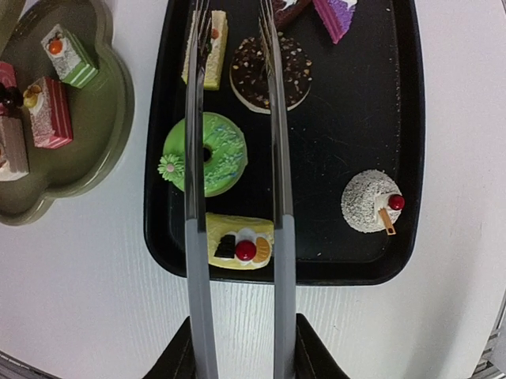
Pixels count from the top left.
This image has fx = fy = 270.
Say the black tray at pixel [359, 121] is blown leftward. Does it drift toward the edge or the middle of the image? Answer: the middle
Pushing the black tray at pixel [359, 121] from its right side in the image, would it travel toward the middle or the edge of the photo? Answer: the middle
